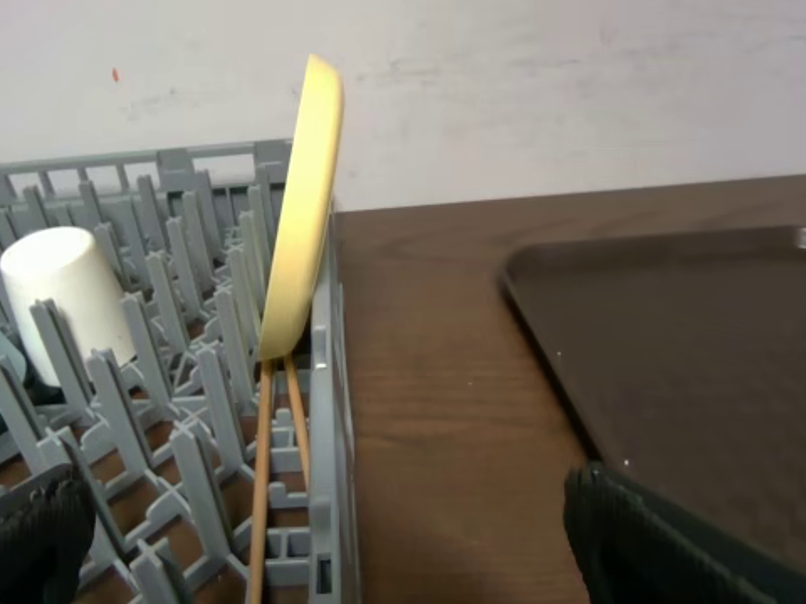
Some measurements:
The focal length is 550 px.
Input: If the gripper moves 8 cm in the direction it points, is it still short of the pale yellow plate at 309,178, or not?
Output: Yes.
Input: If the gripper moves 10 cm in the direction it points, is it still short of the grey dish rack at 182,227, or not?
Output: Yes.
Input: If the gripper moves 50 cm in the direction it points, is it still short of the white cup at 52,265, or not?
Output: No.
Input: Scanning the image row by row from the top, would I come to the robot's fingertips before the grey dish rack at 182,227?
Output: No.
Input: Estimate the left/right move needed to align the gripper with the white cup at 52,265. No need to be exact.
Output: 16 cm to the left.
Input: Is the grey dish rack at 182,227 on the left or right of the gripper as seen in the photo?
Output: Left.
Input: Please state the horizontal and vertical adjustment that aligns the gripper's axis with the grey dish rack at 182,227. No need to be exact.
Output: 10 cm to the left, 5 cm down.
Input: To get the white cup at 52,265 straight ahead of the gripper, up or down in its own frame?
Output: Down.
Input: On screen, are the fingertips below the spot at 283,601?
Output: No.
